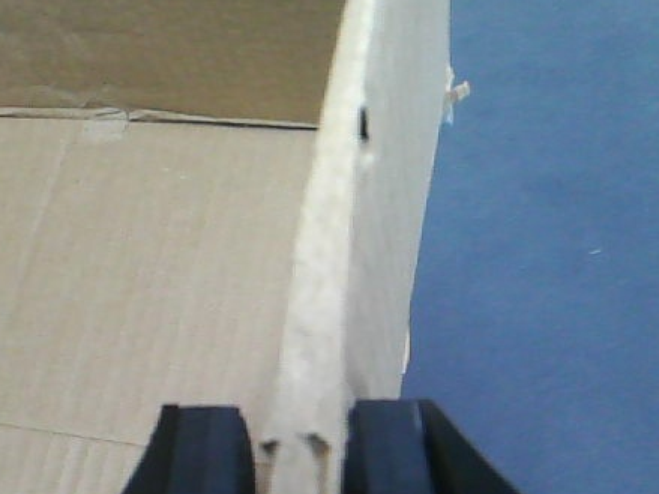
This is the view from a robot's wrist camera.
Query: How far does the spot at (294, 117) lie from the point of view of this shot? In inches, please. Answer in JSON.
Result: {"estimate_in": 13.4}
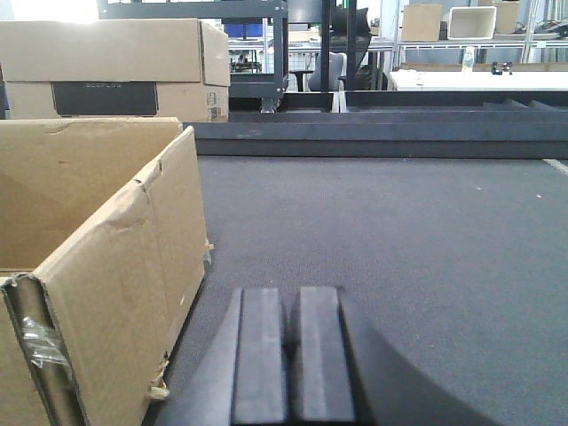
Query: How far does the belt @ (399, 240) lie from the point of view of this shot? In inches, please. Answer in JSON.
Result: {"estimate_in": 24.7}
